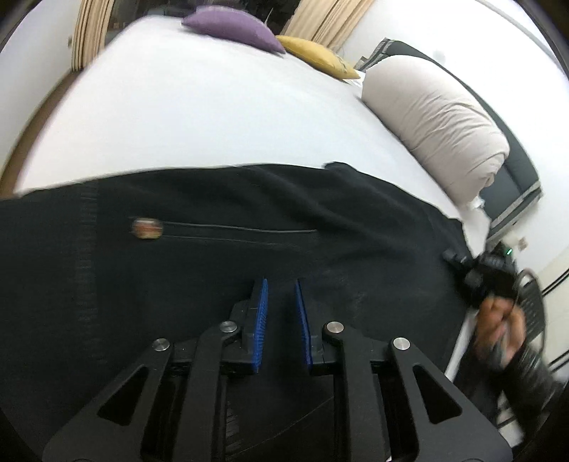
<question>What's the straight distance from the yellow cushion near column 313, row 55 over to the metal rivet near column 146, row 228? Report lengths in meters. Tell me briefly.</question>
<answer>I'd say 1.262 meters.</answer>
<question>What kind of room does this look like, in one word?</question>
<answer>Bedroom</answer>
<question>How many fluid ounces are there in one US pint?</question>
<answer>16 fluid ounces</answer>
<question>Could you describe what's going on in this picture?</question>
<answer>A large black garment is spread over a white surface, with a gripper with blue-edged fingers in front of it. Purple and yellow cushions lie at the far side, and a plump cream item rests on the right. A person's hand is holding a dark device at the right edge.</answer>
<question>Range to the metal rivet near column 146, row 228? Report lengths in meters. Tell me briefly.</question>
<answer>I'd say 0.105 meters.</answer>
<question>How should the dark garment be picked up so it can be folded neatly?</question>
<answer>Pinch it gently by an edge and lift slowly so the fabric doesn't bunch up.</answer>
